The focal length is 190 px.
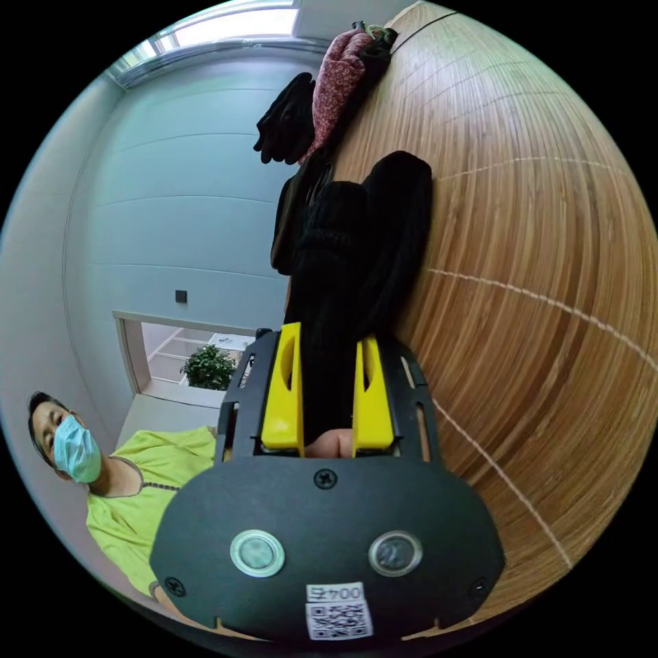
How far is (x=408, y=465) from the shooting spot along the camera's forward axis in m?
0.05

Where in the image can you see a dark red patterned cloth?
[340, 77]

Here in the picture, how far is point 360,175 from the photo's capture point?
1.026 ft

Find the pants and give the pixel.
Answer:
(356, 254)

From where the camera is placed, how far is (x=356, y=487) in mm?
43

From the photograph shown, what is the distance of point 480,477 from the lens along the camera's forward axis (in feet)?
0.20
